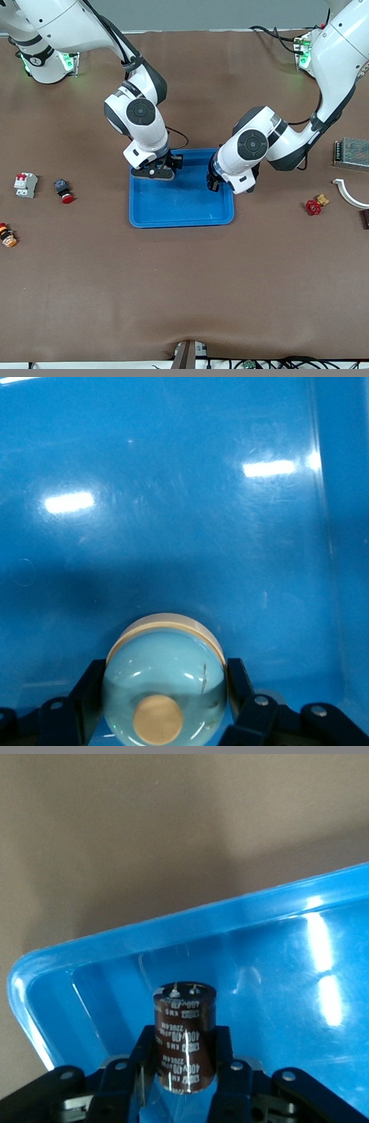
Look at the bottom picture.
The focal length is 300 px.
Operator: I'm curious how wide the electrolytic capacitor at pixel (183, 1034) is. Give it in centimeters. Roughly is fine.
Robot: 3 centimeters
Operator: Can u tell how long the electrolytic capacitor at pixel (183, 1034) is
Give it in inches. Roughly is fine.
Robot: It's 2 inches long.
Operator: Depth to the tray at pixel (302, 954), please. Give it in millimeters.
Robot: Somewhere near 164 millimeters.
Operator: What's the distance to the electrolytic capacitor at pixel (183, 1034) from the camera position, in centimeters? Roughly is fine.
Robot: Roughly 13 centimeters from the viewpoint.
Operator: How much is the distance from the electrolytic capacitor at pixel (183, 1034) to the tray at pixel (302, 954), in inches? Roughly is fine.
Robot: Around 3 inches.
